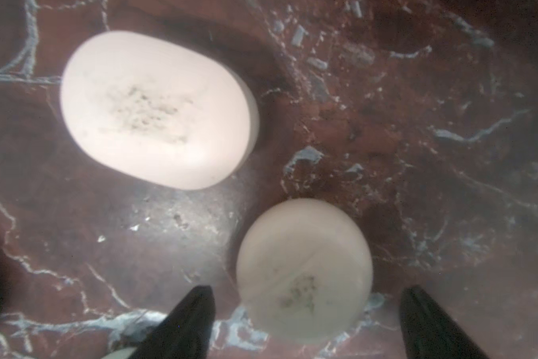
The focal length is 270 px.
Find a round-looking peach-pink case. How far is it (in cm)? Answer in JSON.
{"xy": [303, 270], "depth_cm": 9.0}
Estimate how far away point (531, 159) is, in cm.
10.6
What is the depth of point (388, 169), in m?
0.11
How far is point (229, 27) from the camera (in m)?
0.10
